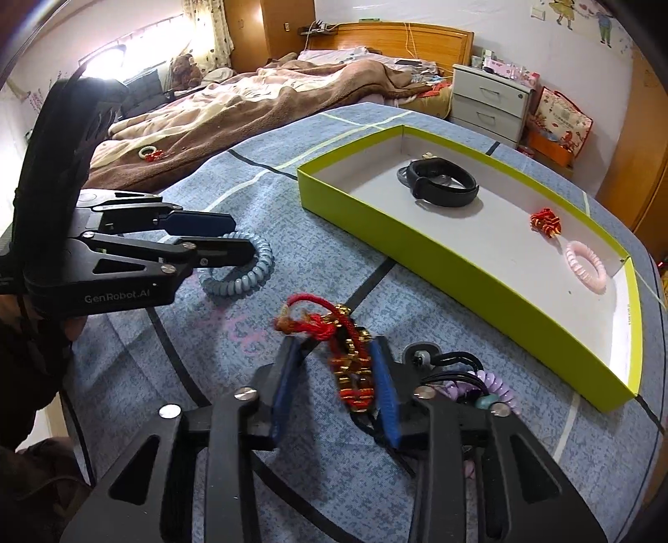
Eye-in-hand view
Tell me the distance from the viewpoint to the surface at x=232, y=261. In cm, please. approximately 15.1 centimetres
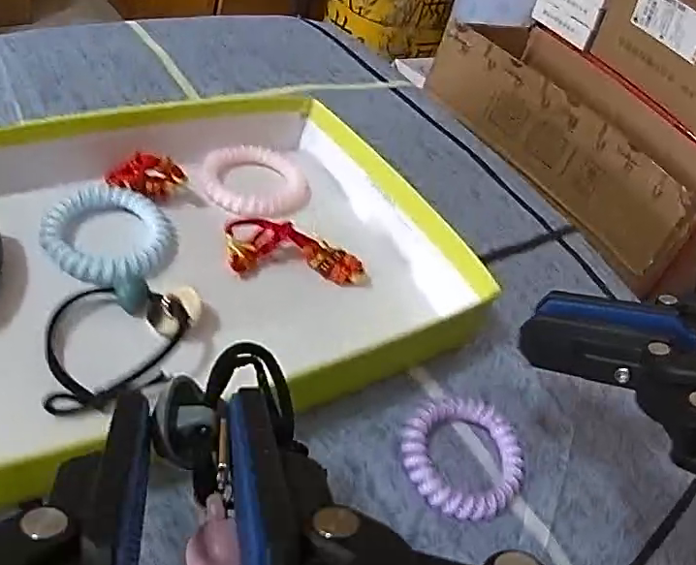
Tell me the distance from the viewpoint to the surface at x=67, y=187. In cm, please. approximately 24.5 centimetres
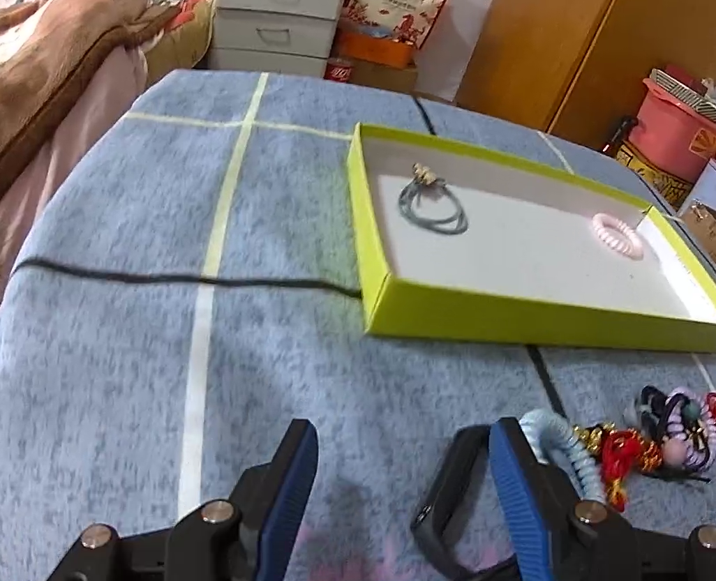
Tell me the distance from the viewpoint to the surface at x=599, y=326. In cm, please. approximately 19.1 centimetres
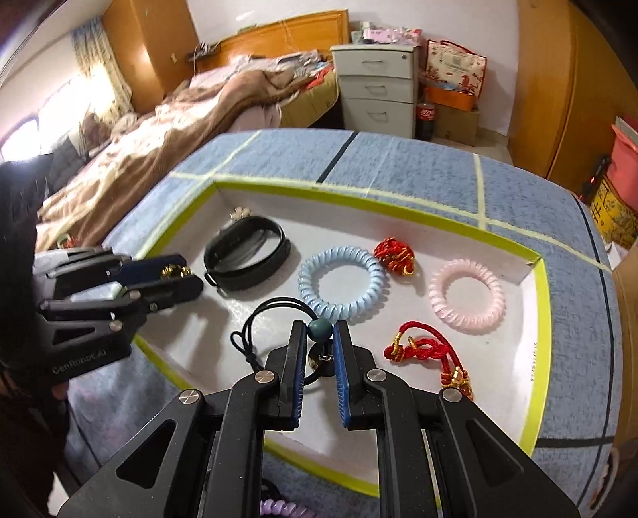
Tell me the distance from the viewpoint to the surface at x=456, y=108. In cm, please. approximately 98.3 centimetres
